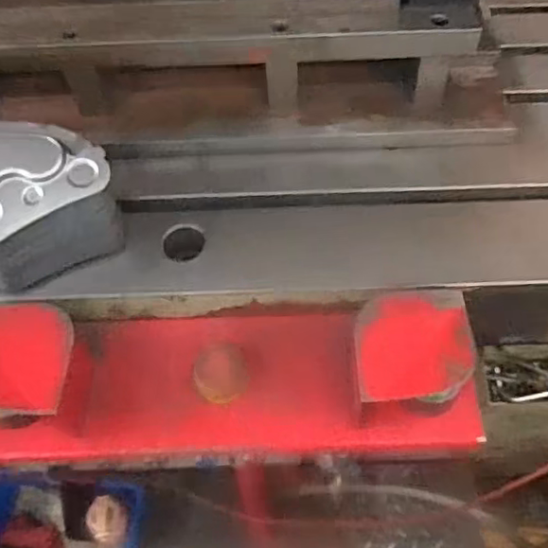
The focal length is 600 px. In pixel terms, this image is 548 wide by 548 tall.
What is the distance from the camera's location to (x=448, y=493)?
4.553 feet

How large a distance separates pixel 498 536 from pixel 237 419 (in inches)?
35.78

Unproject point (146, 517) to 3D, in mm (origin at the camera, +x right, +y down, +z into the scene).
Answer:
(-274, 520, 1377)

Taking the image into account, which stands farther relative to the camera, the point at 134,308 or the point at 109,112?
the point at 109,112

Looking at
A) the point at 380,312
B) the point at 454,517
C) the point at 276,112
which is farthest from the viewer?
the point at 454,517

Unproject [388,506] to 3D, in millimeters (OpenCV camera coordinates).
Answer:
(247, 493, 1339)

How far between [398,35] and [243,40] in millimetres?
194

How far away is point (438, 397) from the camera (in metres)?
0.588

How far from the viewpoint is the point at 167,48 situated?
746 millimetres

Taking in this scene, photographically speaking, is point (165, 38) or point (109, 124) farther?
point (109, 124)

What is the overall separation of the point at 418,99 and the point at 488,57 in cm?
14.7

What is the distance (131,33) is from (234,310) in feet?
1.202

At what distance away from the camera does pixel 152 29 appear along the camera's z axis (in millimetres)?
726

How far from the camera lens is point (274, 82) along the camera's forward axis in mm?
758

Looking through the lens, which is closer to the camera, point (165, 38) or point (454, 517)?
point (165, 38)

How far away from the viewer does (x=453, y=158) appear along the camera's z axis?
2.430 feet

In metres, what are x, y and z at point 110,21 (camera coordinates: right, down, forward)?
(-0.201, -0.310, 0.714)

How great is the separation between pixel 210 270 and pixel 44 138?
0.239 metres

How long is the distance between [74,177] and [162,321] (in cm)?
19.5

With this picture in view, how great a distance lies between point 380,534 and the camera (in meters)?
1.311

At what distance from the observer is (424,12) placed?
2.310 feet

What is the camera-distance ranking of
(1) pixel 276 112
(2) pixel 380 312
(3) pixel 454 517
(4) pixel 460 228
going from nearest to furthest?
(2) pixel 380 312
(4) pixel 460 228
(1) pixel 276 112
(3) pixel 454 517

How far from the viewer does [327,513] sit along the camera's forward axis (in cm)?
131.5
